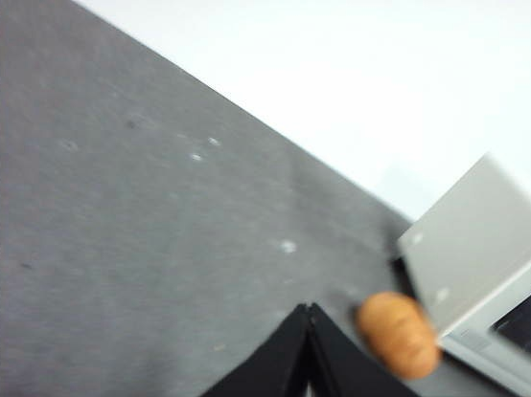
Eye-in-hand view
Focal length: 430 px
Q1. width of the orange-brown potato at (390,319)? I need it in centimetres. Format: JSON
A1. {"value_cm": 6.2}

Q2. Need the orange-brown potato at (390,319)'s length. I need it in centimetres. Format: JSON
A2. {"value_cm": 8.9}

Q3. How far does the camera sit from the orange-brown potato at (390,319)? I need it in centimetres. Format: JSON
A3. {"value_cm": 42.0}

